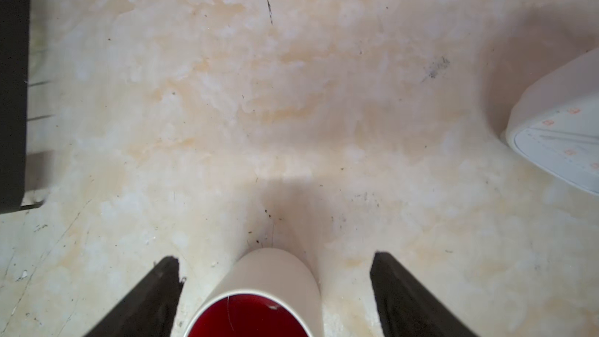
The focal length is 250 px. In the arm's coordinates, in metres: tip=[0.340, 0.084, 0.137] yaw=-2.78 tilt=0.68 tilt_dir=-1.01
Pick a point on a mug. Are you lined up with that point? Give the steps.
Mug: pixel (253, 324)
Going straight down, the gripper lands at: (296, 227)
Offset right in the image ≈ -0.037 m
Offset up in the image ≈ -0.075 m
Image right, in the arm's axes = (cos(yaw), sin(yaw)) = (cos(-2.78), sin(-2.78)) = (-0.935, -0.354)
Image up, in the arm's axes = (-sin(yaw), cos(yaw)) = (0.354, -0.935)
Move = offset right × image right + offset up × image up = -0.037 × (-0.935, -0.354) + (-0.075) × (0.354, -0.935) = (0.008, 0.083) m
Target = tip + move = (0.340, 0.084) + (0.008, 0.083) = (0.348, 0.167) m
Distance to move = √(0.008² + 0.083²) = 0.083 m
Lined up (within 0.02 m)? 0.083 ≥ 0.02, so no
